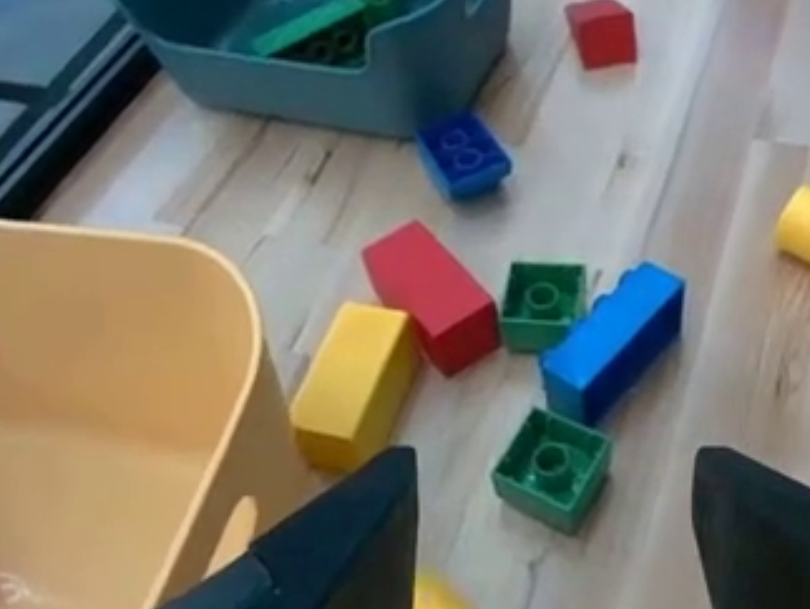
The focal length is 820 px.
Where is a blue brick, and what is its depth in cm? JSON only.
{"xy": [597, 366], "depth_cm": 30.0}
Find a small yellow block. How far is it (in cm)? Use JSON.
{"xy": [355, 386], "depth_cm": 31.3}
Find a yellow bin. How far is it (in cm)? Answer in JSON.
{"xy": [8, 371], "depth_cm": 31.8}
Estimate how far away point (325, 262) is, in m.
0.397
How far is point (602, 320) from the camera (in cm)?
31.2
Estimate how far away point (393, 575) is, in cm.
9.3
